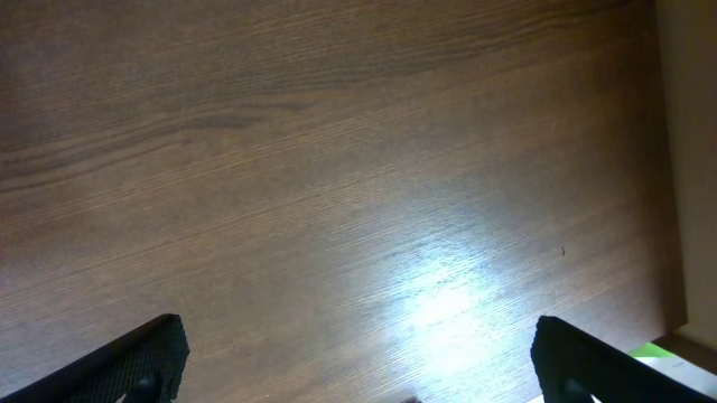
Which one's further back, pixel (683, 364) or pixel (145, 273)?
pixel (683, 364)
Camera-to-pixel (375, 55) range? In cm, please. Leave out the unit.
31.6
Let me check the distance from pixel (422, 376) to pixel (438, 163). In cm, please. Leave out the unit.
21.8
